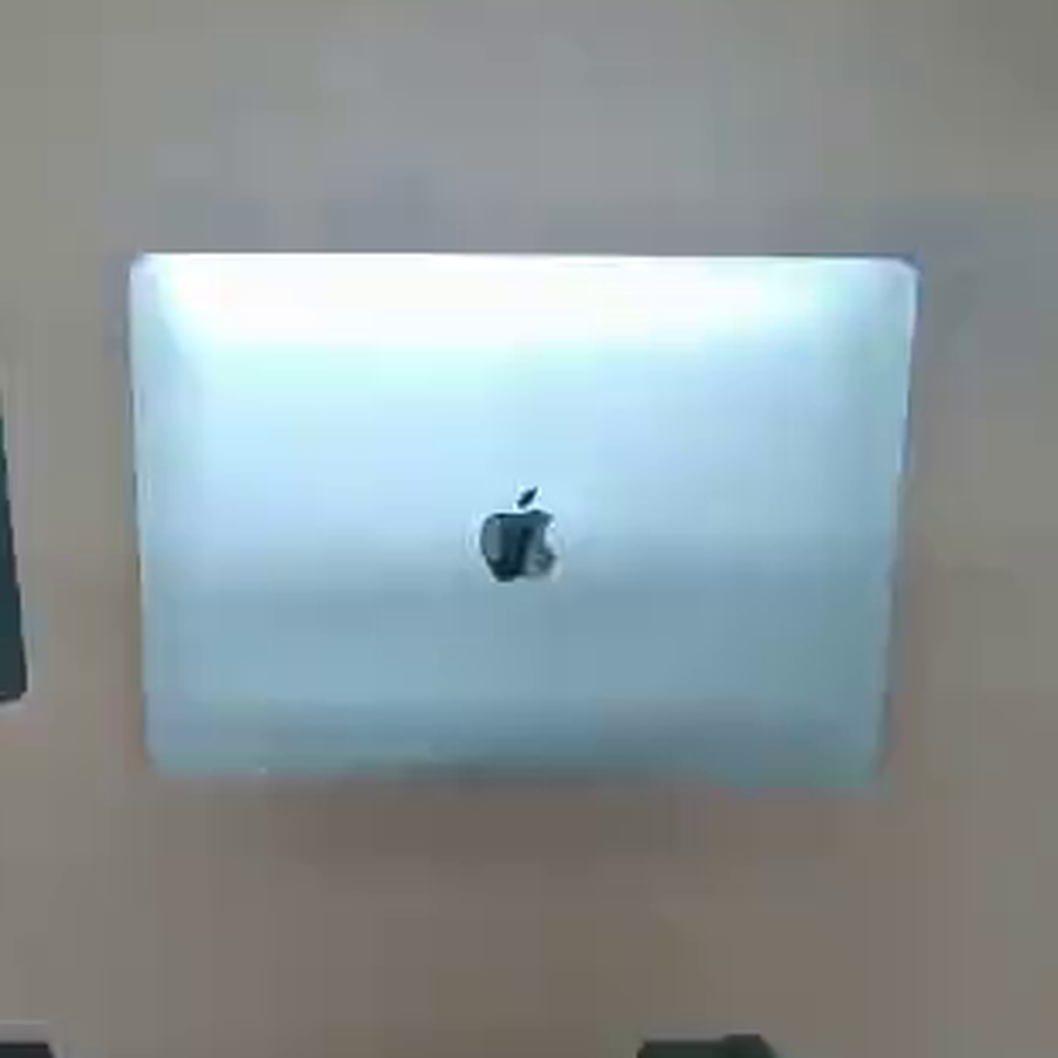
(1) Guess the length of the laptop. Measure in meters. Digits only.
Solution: 0.306
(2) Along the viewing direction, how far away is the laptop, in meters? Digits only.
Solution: 0.534
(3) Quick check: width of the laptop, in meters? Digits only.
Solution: 0.210
